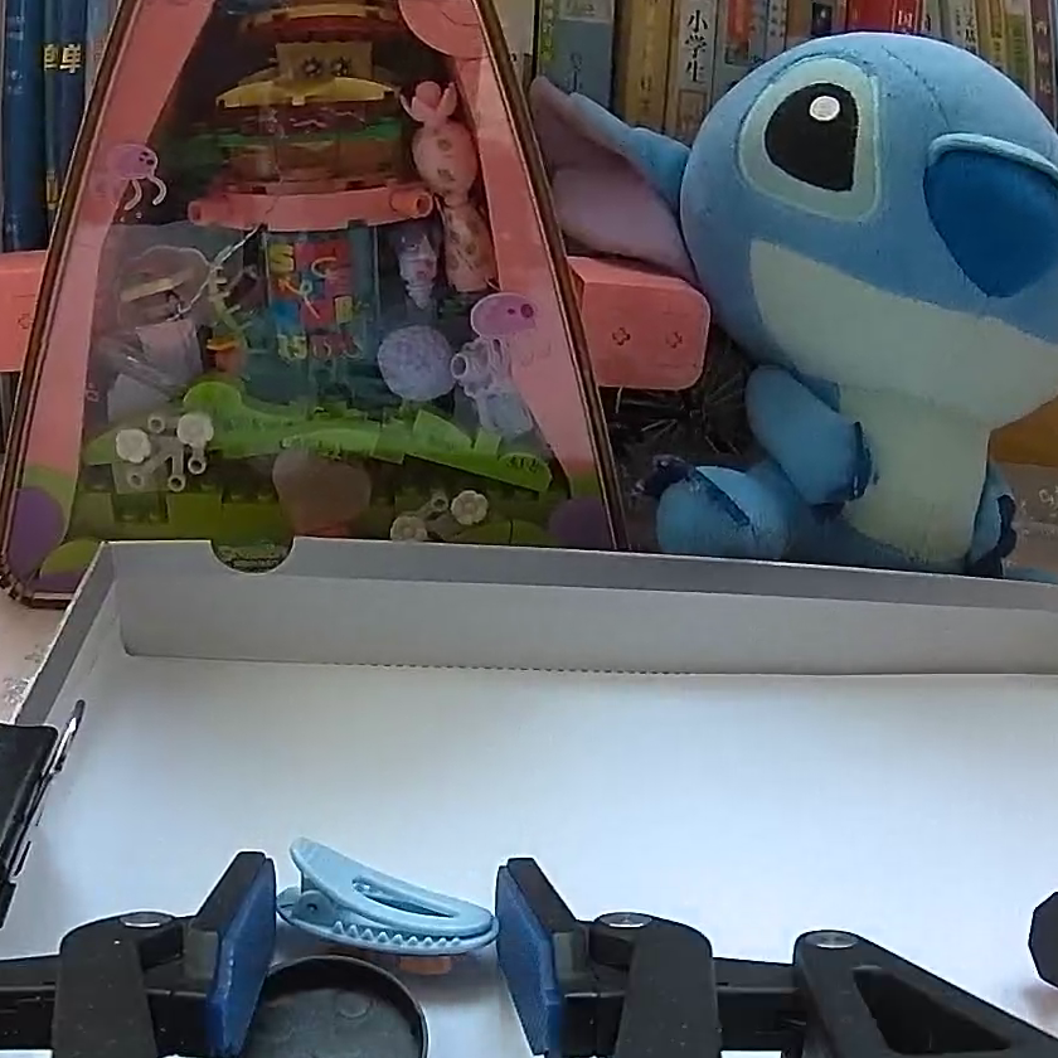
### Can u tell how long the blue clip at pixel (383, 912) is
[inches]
~1.3 in.

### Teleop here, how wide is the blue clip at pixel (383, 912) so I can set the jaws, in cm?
~1.4 cm.

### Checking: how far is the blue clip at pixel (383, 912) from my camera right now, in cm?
~15.6 cm.

